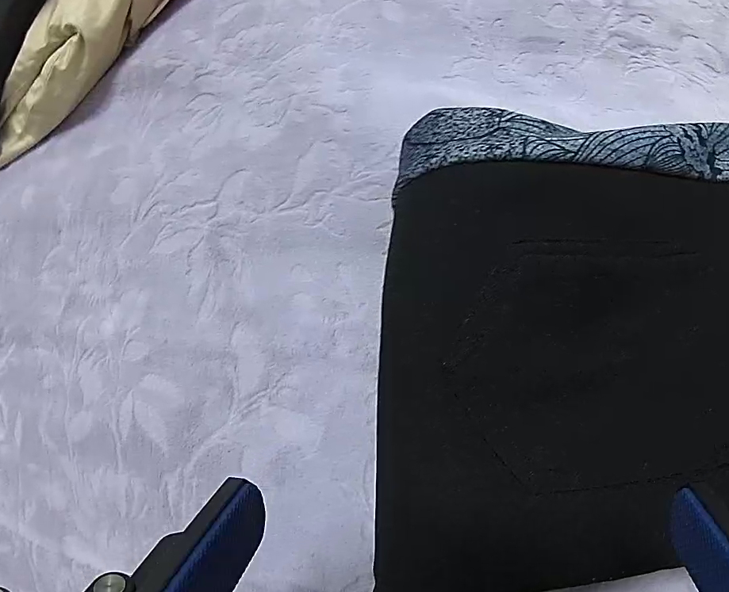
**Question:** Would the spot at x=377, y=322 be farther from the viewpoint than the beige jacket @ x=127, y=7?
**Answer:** no

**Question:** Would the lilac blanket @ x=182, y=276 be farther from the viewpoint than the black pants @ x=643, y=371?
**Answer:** yes

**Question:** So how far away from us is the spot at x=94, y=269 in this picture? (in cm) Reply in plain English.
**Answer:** From the viewpoint of this photo, the spot at x=94, y=269 is 31.3 centimetres away.

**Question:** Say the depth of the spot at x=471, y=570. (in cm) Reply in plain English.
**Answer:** The spot at x=471, y=570 has a depth from the camera of 15.1 centimetres.

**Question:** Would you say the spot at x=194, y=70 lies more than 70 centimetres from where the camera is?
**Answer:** no

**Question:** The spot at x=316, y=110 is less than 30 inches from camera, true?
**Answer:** yes

